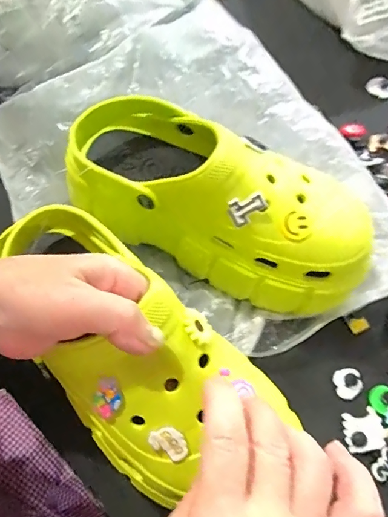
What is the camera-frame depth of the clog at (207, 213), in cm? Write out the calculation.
Edges: (69, 135), (366, 273)
True size across the view: about 26.7 cm
Apparent size = sqrt((366 - 69)^2 + (273 - 135)^2) = 327 px
Focal length: about 420 px
Depth = focal length * true size / apparent size = 420 * 26.7 / 327 = 34.3 cm
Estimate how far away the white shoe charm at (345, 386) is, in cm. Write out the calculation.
Edges: (348, 367), (348, 401)
True size across the view: about 2.8 cm
Apparent size = 401 - 367 = 34 px
Depth = focal length * true size / apparent size = 420 * 2.8 / 34 = 34.6 cm
